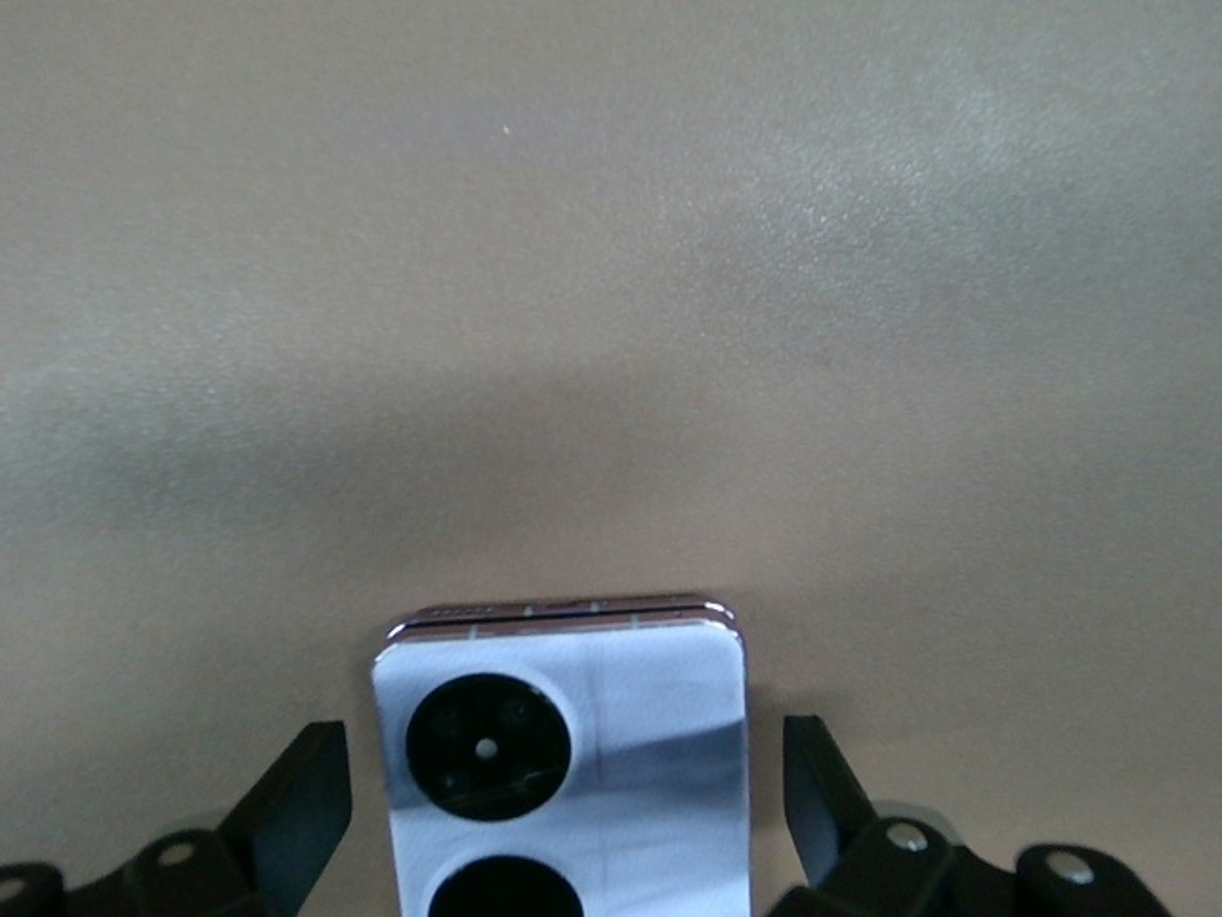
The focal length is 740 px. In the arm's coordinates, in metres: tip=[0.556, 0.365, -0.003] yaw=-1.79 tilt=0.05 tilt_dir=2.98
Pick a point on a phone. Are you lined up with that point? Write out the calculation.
Phone: pixel (558, 755)
Going straight down, the gripper lands at: (567, 730)
Error right in the picture ~ -0.001 m
Error up in the picture ~ 0.008 m (as if seen from straight overhead; perspective puts the point's pixel below the landing spot)
Picture right, in the arm's axes = (cos(yaw), sin(yaw)) = (cos(-1.79), sin(-1.79)) = (-0.217, -0.976)
Picture up, in the arm's axes = (-sin(yaw), cos(yaw)) = (0.976, -0.217)
Move = error right * picture right + error up * picture up = -0.001 * (-0.217, -0.976) + 0.008 * (0.976, -0.217) = (0.008, -0.001) m
Goal = tip + move = (0.556, 0.365) + (0.008, -0.001) = (0.564, 0.364) m
Distance to move = sqrt(0.008**2 + (-0.001)**2) = 0.008 m
Lined up (within 0.02 m)? 0.008 < 0.02, so yes
